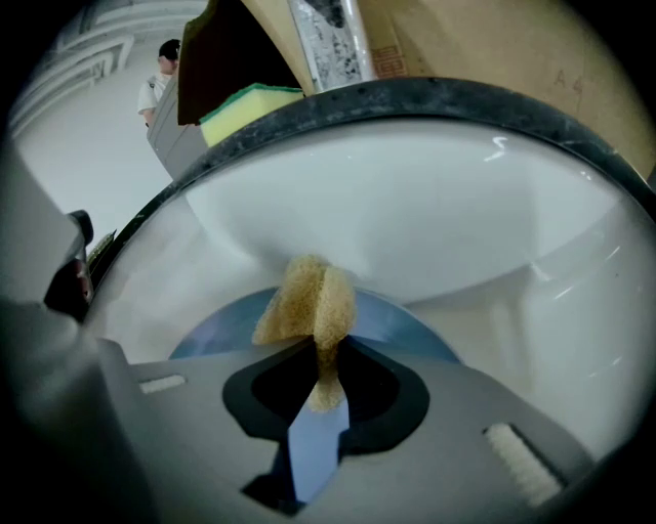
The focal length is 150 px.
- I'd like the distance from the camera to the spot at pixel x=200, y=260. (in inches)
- 6.5 in or so.
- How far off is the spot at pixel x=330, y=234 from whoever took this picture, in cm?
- I'd estimate 10.6 cm.
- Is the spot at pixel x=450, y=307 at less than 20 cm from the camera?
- yes
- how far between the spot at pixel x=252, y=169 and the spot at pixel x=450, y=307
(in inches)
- I get 7.0 in.
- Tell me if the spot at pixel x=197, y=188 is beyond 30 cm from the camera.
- no
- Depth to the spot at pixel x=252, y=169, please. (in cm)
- 9.0 cm, roughly.
